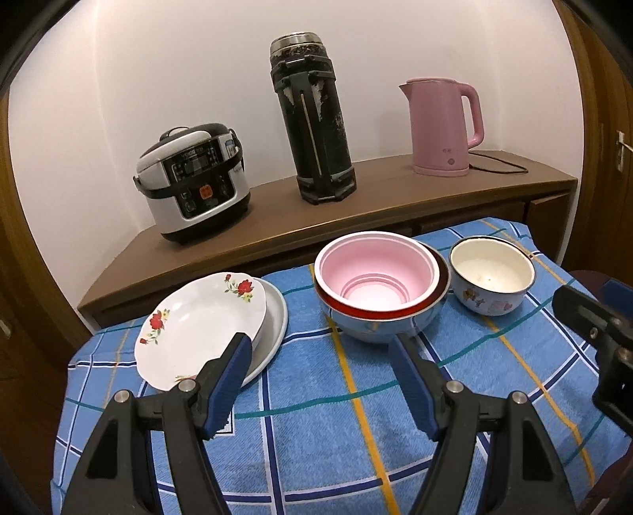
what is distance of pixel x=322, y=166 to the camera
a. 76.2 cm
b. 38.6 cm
b
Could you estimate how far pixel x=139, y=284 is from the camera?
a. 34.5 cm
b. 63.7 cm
a
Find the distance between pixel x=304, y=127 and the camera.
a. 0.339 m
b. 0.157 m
a
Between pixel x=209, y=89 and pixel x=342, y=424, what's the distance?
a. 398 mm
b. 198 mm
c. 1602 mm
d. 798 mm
d
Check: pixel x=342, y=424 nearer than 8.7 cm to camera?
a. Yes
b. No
b
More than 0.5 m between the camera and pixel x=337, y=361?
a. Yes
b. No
b
